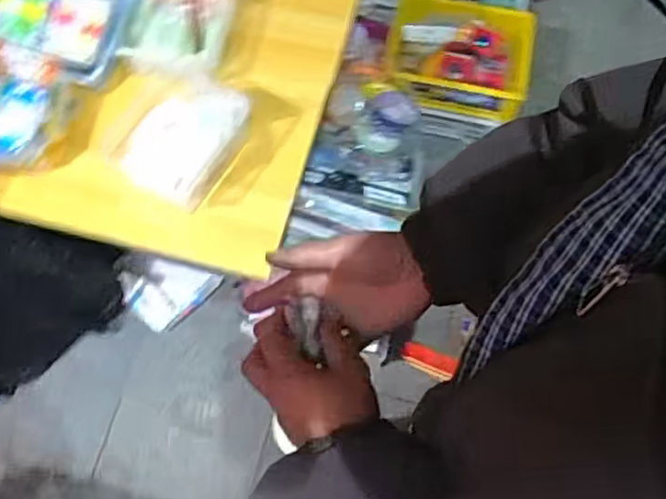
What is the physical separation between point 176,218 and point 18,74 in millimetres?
291

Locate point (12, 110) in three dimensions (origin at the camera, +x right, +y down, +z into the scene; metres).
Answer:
(-0.433, -0.188, 0.896)

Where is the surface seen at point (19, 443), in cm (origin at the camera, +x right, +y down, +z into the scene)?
(-60.3, 37.3, 130.6)

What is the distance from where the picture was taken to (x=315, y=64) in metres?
0.966

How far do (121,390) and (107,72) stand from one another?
0.686 meters

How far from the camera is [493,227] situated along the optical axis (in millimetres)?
494

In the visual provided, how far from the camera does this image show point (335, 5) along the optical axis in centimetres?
101.3

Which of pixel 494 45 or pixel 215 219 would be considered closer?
pixel 215 219

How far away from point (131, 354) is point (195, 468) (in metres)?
0.255

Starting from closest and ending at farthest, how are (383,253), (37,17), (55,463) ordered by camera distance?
(383,253) < (37,17) < (55,463)

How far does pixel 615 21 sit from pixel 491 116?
521mm

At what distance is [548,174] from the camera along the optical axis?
1.569 ft

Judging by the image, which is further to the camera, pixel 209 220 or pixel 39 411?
pixel 39 411

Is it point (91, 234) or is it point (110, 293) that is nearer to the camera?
point (91, 234)

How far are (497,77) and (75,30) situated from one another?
0.816 meters

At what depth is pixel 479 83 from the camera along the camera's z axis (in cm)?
134.5

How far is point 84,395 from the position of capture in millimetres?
1336

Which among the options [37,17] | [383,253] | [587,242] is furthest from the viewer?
[37,17]

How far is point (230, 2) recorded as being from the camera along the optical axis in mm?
983

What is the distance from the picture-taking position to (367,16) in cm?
145.2

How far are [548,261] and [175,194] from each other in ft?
2.108

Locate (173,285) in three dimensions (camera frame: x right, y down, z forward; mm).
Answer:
(-323, 73, 1368)

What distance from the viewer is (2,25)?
2.798 ft
